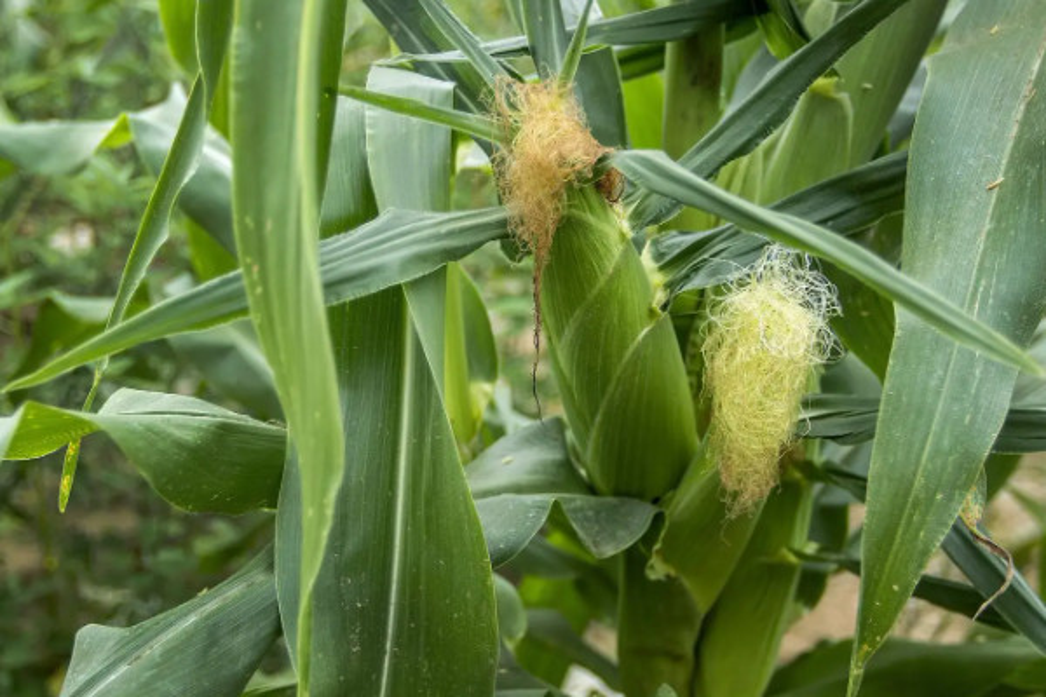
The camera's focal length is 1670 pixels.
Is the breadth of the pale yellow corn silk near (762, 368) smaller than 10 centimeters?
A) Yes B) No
A
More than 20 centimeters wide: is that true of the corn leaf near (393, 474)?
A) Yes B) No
B
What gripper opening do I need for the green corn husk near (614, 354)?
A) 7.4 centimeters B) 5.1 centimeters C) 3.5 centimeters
A
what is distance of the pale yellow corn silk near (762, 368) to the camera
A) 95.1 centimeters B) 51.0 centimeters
A
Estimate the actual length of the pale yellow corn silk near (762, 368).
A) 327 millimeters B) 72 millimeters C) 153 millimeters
C
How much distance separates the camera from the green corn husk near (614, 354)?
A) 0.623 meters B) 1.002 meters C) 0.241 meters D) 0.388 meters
B
